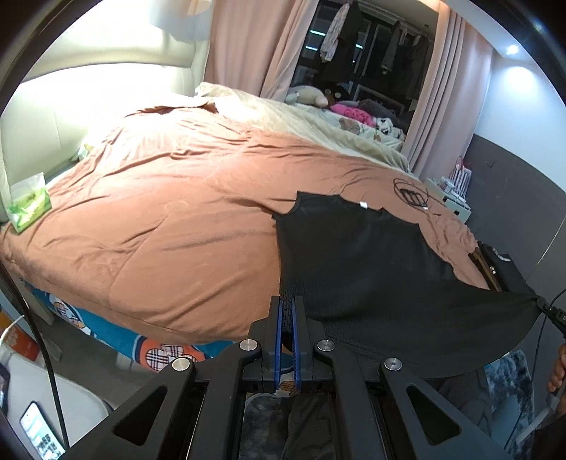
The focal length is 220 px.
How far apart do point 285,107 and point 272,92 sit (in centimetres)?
34.3

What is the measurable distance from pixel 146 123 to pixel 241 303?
2.271 ft

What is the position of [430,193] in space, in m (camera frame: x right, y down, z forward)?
(0.772, -0.268, 0.924)

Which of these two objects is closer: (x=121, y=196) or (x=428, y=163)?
(x=121, y=196)

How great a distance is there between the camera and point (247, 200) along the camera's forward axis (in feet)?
1.50

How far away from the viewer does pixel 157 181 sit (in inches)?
18.05

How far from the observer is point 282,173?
2.218 feet

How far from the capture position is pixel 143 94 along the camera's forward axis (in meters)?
0.63

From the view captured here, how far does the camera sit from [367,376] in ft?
0.21

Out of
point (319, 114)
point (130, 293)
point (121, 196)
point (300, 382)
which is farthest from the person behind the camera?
point (319, 114)

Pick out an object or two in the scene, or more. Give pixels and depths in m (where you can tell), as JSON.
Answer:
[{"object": "brown duvet", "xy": [159, 212], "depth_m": 0.366}, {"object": "black sleeveless shirt", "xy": [357, 255]}]

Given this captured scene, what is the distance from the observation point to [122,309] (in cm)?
20.7

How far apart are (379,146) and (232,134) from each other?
36.03 inches

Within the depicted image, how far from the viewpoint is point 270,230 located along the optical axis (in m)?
0.41

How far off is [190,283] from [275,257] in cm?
14.3

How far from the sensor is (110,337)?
274mm

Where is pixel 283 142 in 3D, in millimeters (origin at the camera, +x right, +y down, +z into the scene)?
(0, -451, 887)

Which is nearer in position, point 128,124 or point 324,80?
point 128,124
